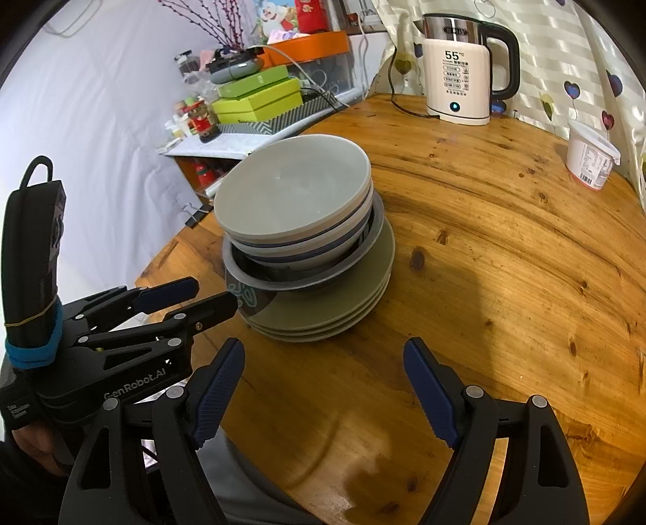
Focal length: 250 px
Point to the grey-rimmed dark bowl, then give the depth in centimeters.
(307, 279), 14.9 centimeters
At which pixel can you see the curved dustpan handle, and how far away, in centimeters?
can't see any curved dustpan handle
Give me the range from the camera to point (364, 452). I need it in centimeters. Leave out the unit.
13.3
